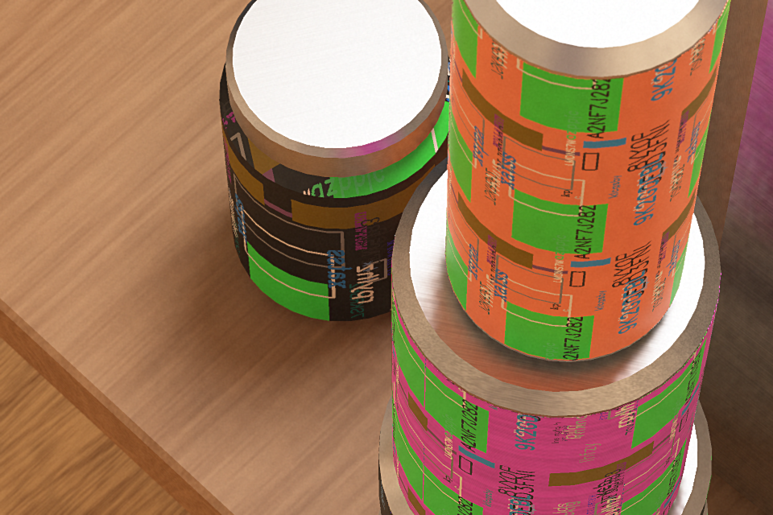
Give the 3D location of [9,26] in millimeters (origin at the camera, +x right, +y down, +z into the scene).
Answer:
(-116, -71, 1009)

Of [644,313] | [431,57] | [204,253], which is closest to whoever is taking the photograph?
[644,313]

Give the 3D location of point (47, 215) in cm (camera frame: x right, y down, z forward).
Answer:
(-10.2, -1.3, 98.0)

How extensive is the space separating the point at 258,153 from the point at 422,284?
0.170m

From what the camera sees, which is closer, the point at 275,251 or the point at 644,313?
the point at 644,313

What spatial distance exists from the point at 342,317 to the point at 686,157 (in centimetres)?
31.4

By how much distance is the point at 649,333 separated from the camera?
72.4cm

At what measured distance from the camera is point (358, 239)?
0.911m

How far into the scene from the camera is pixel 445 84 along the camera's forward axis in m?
0.885

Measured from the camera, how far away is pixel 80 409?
97.9 cm

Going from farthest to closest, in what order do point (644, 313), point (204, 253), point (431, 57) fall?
point (204, 253)
point (431, 57)
point (644, 313)

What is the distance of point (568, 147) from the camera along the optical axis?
0.629 meters

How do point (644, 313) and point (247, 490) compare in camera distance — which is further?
point (247, 490)

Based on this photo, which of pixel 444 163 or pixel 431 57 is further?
pixel 431 57

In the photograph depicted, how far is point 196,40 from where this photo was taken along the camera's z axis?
100.7 centimetres

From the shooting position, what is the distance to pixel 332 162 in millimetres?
875

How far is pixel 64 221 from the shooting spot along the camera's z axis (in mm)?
979

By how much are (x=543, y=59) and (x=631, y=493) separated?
0.196 metres

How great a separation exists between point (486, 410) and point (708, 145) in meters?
0.174

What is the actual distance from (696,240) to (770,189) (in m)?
0.057

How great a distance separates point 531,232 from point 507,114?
44 mm

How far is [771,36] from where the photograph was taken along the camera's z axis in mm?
730

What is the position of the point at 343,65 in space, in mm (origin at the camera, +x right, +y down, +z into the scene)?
(-12, -52, 883)
